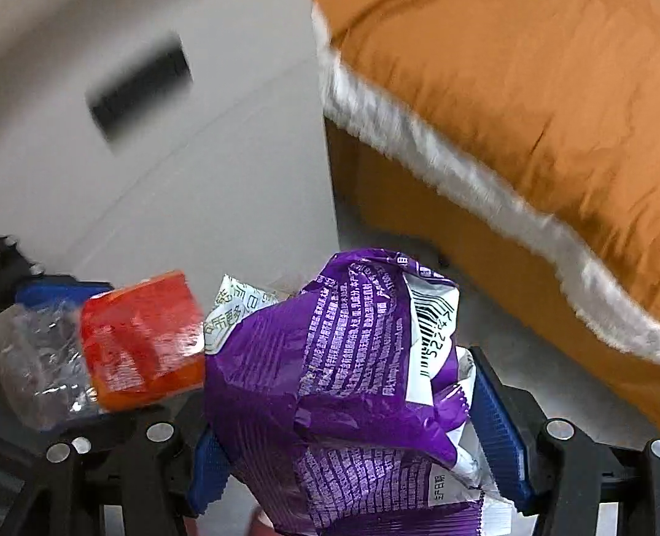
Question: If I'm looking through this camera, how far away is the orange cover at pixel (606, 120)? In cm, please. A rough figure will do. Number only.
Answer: 41

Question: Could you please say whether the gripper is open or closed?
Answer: Open, around the wrapper.

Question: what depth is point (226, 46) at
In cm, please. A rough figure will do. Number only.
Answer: 24

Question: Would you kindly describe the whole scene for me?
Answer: A black gripper with blue pads has a crumpled purple wrapper between its jaws, and a red and clear wrapper is visible to the left. Behind them are a pale grey-white furniture-like surface with a dark handle-like slot and an orange fabric cover with a whitish fuzzy trim. A greyish floor shows between them.

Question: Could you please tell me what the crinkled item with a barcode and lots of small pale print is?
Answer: It is a crumpled purple plastic wrapper, like a snack bag.

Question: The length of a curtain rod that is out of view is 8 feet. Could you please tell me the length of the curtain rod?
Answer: 8 feet.

